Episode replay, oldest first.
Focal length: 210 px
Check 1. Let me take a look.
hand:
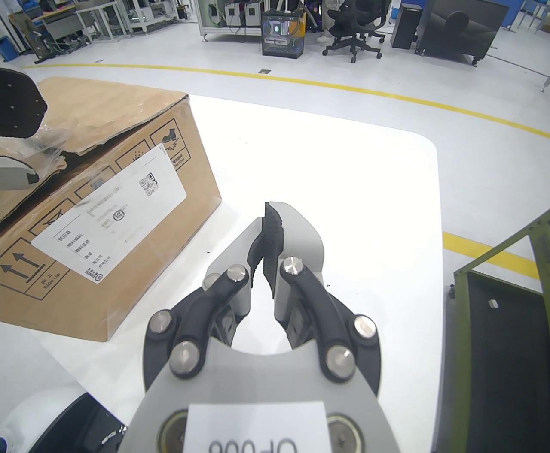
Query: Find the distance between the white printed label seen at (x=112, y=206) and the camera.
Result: 18 cm
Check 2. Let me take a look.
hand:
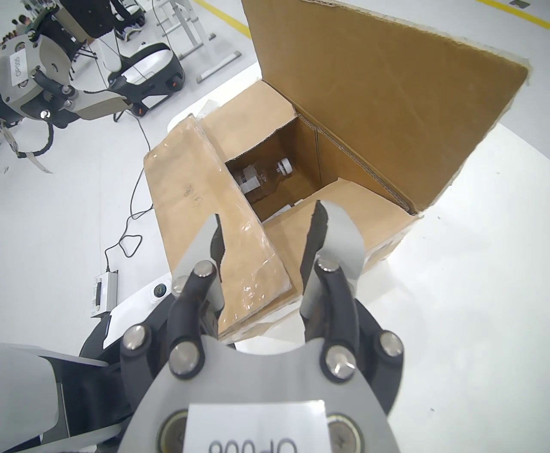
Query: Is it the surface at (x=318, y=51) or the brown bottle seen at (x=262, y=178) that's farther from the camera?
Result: the brown bottle seen at (x=262, y=178)
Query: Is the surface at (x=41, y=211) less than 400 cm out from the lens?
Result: yep
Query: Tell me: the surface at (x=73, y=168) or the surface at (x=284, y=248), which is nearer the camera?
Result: the surface at (x=284, y=248)
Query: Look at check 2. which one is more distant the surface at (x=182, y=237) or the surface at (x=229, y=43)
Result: the surface at (x=229, y=43)
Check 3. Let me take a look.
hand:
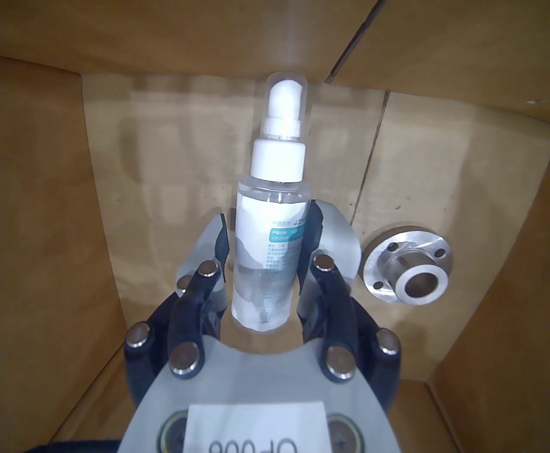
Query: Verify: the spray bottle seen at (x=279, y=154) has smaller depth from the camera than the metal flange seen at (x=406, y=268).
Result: yep
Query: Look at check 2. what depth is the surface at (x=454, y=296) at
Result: 26 cm
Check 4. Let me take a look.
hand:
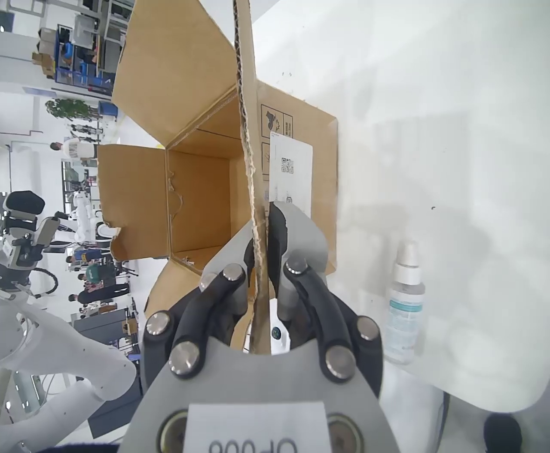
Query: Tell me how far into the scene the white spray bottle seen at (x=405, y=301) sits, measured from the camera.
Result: 22 cm
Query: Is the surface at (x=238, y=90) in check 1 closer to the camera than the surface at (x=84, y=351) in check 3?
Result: nope
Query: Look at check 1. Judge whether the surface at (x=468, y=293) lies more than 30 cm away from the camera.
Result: yep
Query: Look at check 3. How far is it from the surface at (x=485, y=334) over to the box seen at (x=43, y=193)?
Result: 30 cm
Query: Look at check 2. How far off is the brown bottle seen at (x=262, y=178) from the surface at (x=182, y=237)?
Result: 20 cm
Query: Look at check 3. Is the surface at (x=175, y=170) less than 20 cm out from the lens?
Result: yep
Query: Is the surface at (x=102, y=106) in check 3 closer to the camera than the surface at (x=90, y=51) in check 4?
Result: yep
